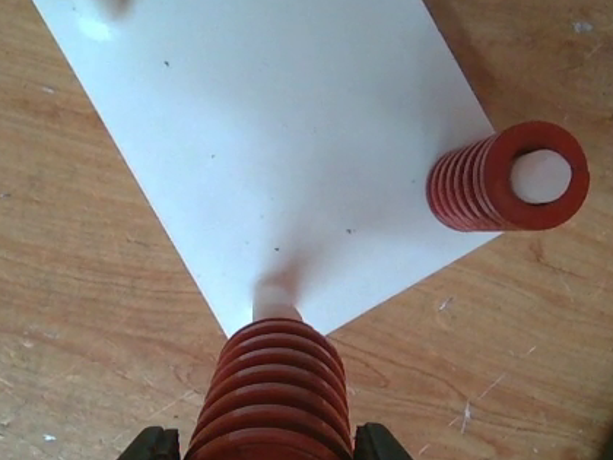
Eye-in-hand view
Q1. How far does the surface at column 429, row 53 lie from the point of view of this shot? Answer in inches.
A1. 8

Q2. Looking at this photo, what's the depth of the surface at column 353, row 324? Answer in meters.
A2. 0.22

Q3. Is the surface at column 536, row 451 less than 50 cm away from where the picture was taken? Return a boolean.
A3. true

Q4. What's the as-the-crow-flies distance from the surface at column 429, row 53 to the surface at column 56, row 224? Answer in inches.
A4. 6

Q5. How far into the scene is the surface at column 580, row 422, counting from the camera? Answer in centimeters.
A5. 23

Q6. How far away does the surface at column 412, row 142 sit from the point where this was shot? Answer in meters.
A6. 0.21

